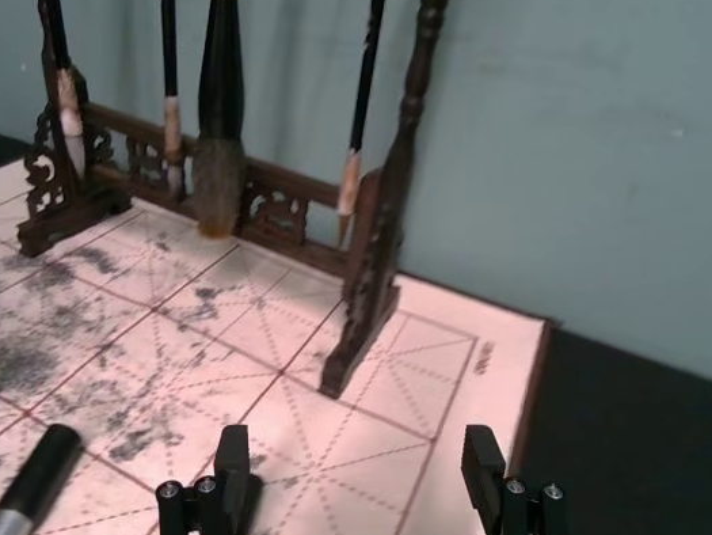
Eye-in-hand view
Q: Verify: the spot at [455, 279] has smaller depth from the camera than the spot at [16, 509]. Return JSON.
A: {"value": false}
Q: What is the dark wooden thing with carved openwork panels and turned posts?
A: A brush stand
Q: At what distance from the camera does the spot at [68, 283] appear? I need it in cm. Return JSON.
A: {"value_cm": 36.8}
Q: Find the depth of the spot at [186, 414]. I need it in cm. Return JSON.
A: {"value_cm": 29.2}
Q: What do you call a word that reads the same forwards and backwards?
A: A palindrome
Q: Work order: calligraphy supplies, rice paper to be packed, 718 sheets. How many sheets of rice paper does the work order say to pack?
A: The work order says to pack 718 sheets.
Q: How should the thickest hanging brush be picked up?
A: Hold it by its dark handle and lift it gently, keeping the bristles from being bent.
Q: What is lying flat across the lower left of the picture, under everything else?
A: It is a pale practice sheet with a printed grid and dark smudges on it.
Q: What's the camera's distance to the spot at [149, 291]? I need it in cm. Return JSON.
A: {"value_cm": 37.2}
